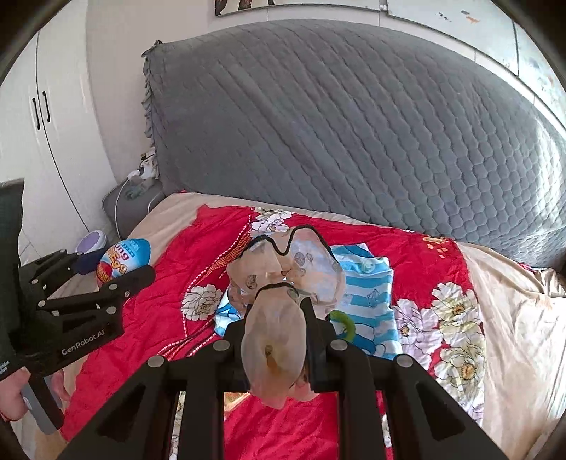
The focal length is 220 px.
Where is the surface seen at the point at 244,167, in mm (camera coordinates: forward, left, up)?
(633, 113, 247)

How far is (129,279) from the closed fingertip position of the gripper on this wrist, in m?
0.117

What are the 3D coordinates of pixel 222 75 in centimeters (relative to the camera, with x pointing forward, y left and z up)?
(46.7, 16.9, 49.8)

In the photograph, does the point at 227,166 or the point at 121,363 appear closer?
the point at 121,363

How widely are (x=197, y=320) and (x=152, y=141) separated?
0.700 m

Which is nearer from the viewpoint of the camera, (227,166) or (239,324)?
(239,324)

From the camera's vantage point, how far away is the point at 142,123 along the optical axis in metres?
0.909

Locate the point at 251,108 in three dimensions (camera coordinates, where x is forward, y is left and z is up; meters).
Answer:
(0.518, 0.082, 0.389)

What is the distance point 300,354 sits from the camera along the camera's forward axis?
0.245ft

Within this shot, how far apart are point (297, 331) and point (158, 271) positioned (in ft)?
1.571

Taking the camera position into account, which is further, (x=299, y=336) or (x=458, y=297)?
(x=458, y=297)

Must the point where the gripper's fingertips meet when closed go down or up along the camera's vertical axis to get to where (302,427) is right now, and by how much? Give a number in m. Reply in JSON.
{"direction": "down", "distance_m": 0.247}

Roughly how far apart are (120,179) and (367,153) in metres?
1.539

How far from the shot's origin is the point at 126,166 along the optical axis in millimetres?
1103

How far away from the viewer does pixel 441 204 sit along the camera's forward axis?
1.695ft

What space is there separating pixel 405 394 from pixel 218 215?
0.608m

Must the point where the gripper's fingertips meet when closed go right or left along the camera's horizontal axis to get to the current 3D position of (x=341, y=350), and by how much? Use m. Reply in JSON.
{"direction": "right", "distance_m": 0.021}

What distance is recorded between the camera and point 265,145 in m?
0.576

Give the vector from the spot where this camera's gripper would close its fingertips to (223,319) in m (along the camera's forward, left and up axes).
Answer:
(0.219, 0.098, -0.086)

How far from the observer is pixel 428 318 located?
354 mm

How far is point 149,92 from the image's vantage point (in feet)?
1.731

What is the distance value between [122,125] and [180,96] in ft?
2.637

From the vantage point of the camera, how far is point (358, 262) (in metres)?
0.426

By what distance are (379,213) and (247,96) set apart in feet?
1.688

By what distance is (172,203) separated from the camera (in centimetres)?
68.2

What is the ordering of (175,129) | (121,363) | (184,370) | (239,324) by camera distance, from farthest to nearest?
(175,129), (121,363), (239,324), (184,370)

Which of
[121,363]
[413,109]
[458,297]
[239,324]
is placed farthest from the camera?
[413,109]
